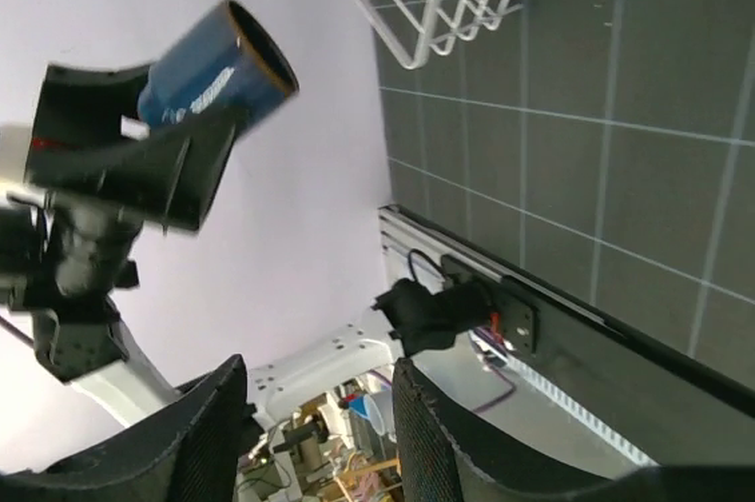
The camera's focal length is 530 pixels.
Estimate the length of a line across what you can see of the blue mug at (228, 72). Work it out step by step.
Physical size: about 7.3 cm
Opposite edges: (171, 123), (269, 37)
Size in pixels = sqrt((269 - 171)^2 + (123 - 37)^2) = 130 px
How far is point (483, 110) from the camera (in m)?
0.58
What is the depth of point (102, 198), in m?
0.29
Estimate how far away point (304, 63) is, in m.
0.79
